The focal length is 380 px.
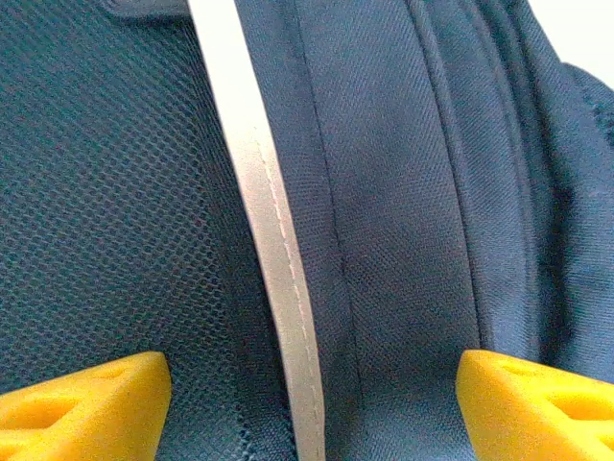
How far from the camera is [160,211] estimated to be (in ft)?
0.290

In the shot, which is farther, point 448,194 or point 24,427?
point 448,194

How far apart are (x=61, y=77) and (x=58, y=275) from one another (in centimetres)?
4.6

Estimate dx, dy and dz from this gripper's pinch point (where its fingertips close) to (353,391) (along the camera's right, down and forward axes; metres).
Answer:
(0.011, 0.008, 0.006)

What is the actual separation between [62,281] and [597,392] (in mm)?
115

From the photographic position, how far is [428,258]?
0.099 m

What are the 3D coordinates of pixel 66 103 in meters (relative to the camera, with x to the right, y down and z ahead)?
(-0.055, -0.029, 0.086)

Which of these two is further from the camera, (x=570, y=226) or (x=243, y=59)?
(x=570, y=226)

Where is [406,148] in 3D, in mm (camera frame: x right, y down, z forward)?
(25, -21, 97)

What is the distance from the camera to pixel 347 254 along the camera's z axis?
9.9 centimetres

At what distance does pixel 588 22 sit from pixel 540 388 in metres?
0.196

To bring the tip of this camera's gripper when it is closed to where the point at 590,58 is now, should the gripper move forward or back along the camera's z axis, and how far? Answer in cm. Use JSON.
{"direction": "forward", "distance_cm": 8.9}

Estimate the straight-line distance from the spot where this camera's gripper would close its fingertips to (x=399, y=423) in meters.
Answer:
0.031

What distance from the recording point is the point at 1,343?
0.290ft

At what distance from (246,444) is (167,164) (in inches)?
2.78

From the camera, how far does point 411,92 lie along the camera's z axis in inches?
3.79

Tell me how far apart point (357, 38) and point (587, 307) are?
0.320ft

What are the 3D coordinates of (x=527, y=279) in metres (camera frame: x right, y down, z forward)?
(0.062, 0.014, 0.105)

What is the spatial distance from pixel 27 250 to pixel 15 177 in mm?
17

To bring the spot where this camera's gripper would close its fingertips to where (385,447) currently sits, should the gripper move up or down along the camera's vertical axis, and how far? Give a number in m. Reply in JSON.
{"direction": "down", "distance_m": 0.025}

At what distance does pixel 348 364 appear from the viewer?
0.320 ft

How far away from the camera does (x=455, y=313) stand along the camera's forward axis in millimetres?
100

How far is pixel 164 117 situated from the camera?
87 millimetres

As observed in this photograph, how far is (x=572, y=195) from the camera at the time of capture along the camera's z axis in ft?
0.347
